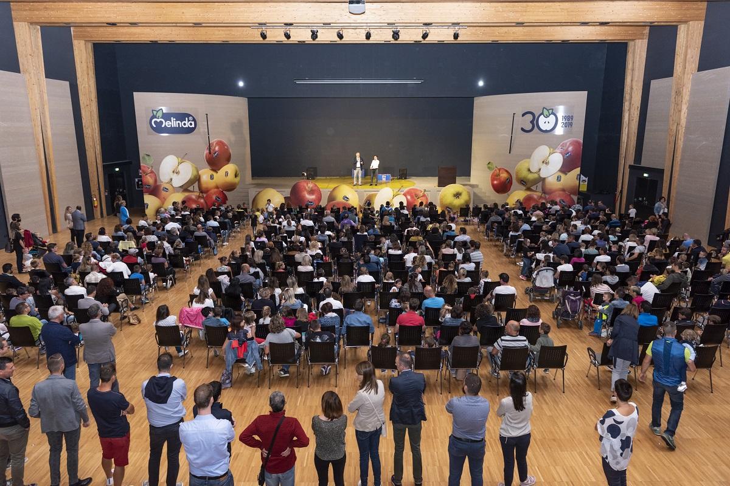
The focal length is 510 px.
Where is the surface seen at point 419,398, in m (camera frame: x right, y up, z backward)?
(0.53, -1.53, -4.99)

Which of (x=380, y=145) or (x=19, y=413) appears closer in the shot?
(x=19, y=413)

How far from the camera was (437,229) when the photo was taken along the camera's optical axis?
14.7 meters

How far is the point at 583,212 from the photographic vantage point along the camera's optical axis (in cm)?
1781

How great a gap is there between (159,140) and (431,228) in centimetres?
1304

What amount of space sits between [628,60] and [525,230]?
11.8 m

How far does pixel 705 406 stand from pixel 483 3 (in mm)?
13834

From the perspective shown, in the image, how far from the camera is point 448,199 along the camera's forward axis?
2152cm

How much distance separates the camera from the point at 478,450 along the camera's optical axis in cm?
470

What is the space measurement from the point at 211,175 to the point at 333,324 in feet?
51.7

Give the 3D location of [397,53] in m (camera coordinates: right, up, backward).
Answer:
(1.49, 8.70, -23.23)

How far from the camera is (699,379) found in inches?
316

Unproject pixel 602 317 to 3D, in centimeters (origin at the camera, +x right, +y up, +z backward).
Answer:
(421, -132, -900)

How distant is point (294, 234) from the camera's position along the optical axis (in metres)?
14.7

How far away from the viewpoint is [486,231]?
17.9 meters

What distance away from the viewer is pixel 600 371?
27.5 feet

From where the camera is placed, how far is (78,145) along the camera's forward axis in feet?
68.8

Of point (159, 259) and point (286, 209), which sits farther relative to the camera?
point (286, 209)

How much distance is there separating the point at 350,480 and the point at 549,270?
7.05m

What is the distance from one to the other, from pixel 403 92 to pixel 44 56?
1454cm

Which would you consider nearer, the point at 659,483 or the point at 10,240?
the point at 659,483

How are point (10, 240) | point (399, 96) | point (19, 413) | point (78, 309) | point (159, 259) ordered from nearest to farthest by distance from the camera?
point (19, 413), point (78, 309), point (159, 259), point (10, 240), point (399, 96)

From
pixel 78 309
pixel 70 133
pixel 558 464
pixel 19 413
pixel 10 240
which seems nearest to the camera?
pixel 19 413
